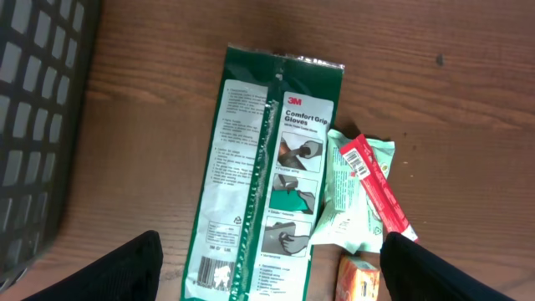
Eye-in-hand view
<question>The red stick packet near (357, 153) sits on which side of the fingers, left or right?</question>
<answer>Right.</answer>
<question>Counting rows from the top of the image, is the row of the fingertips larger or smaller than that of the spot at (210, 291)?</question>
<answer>Smaller.</answer>
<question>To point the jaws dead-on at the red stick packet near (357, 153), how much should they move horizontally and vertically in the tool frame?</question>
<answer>0.092 metres to the right / 0.055 metres down.</answer>
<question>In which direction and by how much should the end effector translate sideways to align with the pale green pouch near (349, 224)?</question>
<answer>0.085 metres to the right.</answer>
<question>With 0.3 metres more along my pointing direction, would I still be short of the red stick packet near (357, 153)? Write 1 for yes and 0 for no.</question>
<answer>0</answer>
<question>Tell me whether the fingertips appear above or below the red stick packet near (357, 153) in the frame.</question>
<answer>Below.</answer>
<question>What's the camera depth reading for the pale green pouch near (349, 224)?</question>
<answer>0.285 metres.</answer>
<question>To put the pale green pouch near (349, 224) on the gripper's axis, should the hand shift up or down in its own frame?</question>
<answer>Down.</answer>
